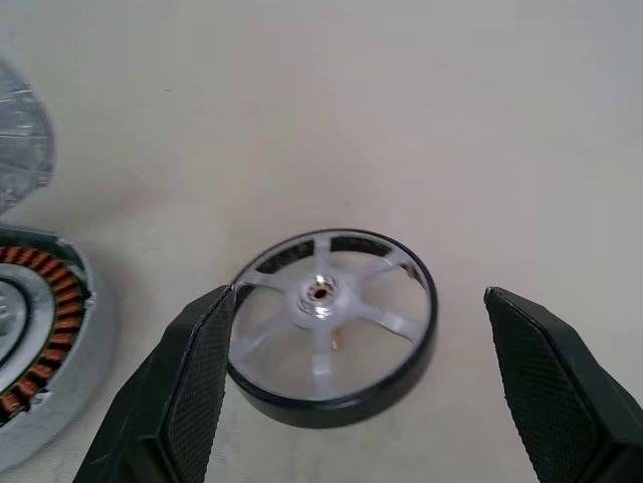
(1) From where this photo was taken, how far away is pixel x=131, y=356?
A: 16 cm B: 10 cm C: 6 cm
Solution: A: 16 cm
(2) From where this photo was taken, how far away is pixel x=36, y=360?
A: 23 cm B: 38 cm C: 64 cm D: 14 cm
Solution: D: 14 cm
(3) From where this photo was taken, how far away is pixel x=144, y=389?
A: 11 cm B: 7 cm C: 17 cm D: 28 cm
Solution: B: 7 cm
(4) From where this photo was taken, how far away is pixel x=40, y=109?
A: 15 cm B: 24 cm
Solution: A: 15 cm
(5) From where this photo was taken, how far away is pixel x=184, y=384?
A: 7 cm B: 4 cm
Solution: A: 7 cm
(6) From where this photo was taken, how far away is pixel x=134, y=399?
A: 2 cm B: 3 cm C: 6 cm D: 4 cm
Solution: C: 6 cm
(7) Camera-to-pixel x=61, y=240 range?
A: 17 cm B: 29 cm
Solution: A: 17 cm
